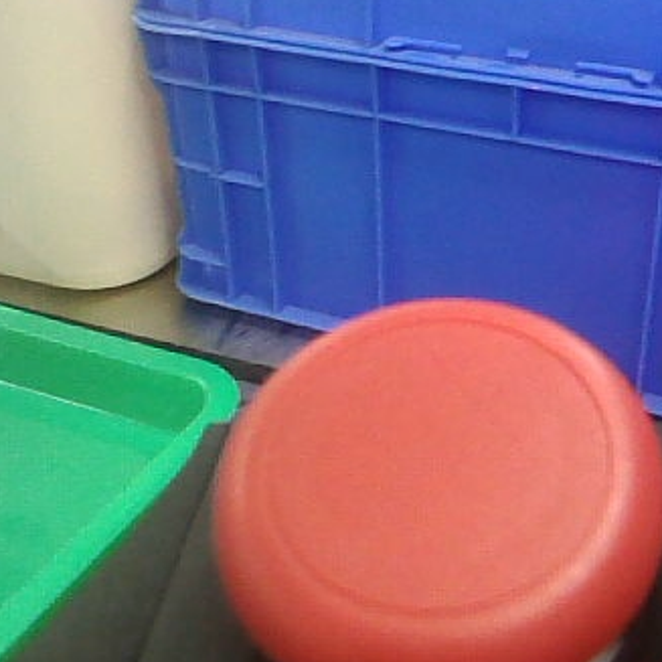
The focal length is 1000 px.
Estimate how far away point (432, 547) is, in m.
0.081
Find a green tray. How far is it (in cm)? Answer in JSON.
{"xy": [3, 436], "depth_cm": 47.1}
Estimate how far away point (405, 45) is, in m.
0.454
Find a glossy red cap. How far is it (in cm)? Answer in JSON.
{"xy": [444, 486], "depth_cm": 8.5}
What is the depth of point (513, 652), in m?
0.076
